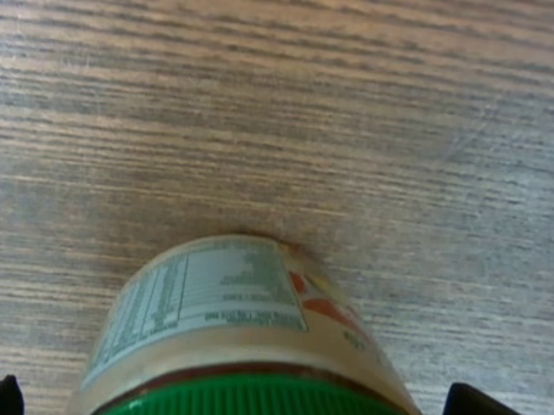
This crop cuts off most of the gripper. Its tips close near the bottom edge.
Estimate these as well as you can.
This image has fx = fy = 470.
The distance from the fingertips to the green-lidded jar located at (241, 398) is 1.5 inches.
